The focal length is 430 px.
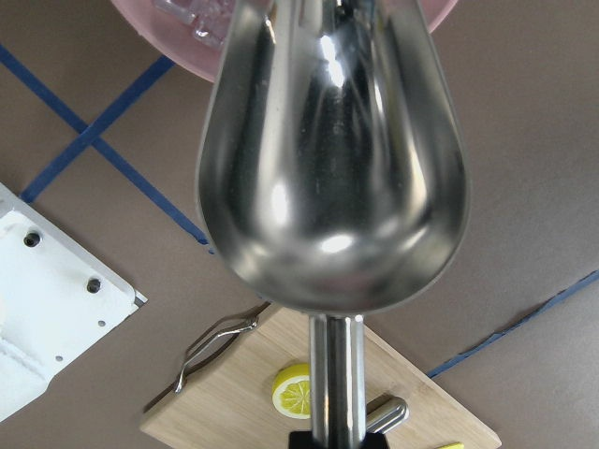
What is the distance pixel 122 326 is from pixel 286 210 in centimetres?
35.4

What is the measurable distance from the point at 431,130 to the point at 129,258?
32.2 centimetres

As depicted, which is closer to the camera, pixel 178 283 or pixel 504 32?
pixel 504 32

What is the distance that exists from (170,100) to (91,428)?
36.1 centimetres

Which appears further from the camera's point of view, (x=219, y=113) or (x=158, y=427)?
(x=158, y=427)

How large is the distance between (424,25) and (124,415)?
47.5cm

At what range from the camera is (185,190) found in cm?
34.8

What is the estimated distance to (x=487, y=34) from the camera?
1.026ft

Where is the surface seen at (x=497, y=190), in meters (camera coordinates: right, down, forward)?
(0.168, -0.028, 0.369)

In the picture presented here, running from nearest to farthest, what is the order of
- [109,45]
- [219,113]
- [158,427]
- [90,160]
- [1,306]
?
[219,113]
[109,45]
[90,160]
[1,306]
[158,427]

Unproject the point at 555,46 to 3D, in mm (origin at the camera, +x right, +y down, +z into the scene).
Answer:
(189, -131, 320)

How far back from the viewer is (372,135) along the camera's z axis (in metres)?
0.10

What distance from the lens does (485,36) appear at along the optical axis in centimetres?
31.3

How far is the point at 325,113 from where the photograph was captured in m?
0.10

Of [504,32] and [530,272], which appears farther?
[530,272]

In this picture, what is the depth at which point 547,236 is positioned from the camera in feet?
1.29

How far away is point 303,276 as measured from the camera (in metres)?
0.10

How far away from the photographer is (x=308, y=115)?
4.00 inches

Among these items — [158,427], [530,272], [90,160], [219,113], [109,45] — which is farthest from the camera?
[158,427]

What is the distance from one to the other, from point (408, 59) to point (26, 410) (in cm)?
50.6

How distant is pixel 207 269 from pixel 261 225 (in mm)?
289

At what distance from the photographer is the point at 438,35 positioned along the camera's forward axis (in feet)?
1.02

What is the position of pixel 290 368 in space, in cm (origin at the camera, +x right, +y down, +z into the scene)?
(-1.0, 13.9, 41.4)
